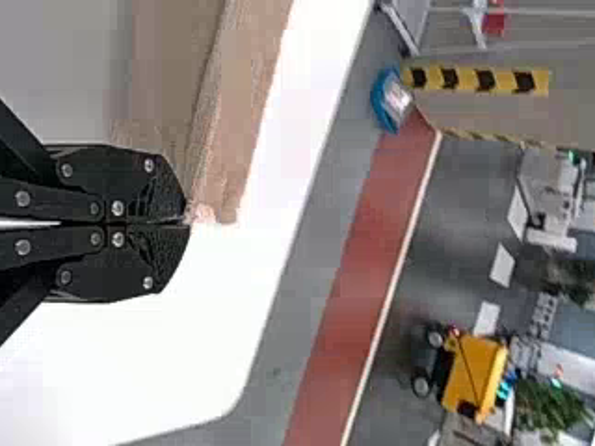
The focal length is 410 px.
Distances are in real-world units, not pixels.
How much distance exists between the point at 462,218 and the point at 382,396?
6.429 feet

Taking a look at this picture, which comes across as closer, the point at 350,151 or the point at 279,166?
the point at 279,166

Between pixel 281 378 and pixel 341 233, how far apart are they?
83.3 cm

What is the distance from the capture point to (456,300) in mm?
4745

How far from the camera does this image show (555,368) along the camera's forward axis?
38.435ft

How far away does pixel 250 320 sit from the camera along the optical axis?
0.526 metres

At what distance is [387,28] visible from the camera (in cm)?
212.1

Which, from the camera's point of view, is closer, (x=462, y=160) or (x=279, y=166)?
(x=279, y=166)

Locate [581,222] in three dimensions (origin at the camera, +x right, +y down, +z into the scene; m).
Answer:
(8.566, -0.026, 11.569)

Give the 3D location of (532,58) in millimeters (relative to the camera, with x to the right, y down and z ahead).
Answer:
(1143, -800, 1872)

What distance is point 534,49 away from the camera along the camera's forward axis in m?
1.857

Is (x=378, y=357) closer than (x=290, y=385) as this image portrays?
No

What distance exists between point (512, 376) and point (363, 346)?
6.757m

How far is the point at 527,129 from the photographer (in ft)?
7.664

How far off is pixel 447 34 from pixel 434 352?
3336 mm

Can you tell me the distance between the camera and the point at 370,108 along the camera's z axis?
7.145ft

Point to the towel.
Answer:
(235, 112)

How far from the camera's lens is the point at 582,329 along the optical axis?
38.221 feet
